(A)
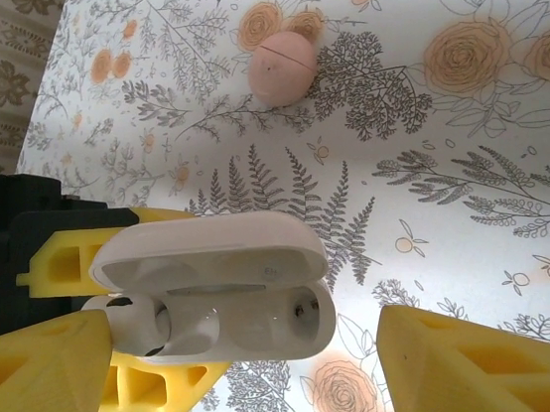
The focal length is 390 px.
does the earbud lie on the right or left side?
left
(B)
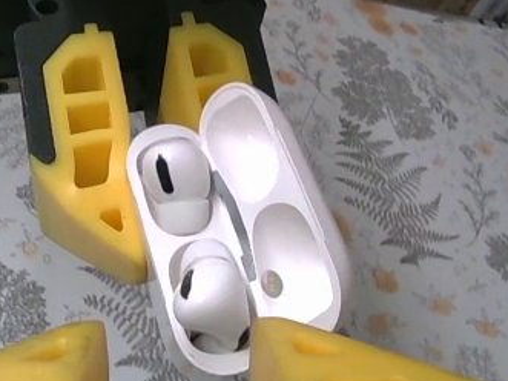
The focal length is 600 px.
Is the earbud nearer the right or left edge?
left
